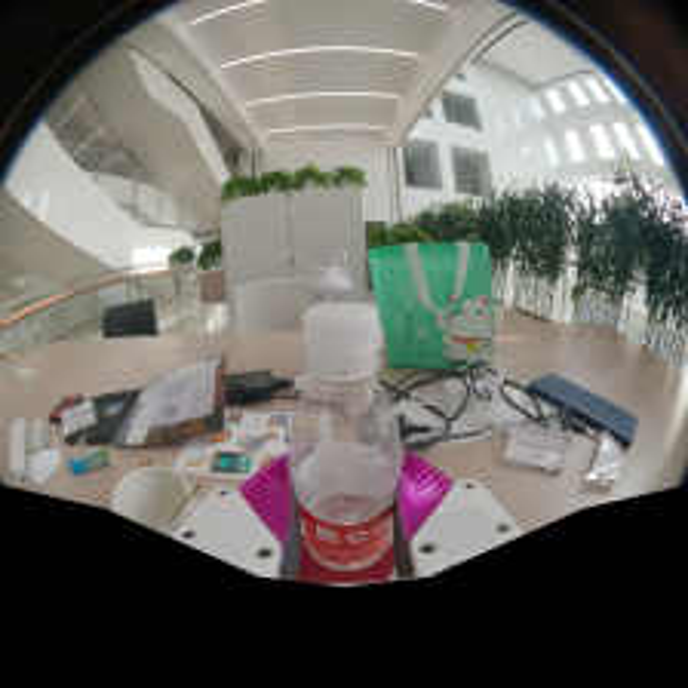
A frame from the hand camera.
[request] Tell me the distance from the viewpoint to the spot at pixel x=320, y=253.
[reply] 2.67 m.
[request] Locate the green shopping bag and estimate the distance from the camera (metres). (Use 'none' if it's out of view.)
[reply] x=431, y=302, 0.49 m
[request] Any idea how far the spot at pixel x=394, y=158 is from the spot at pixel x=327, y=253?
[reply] 4.40 m.
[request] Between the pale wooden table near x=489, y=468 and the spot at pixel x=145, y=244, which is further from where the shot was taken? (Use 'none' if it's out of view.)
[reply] The spot at pixel x=145, y=244.
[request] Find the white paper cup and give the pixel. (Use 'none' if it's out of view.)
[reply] x=152, y=492
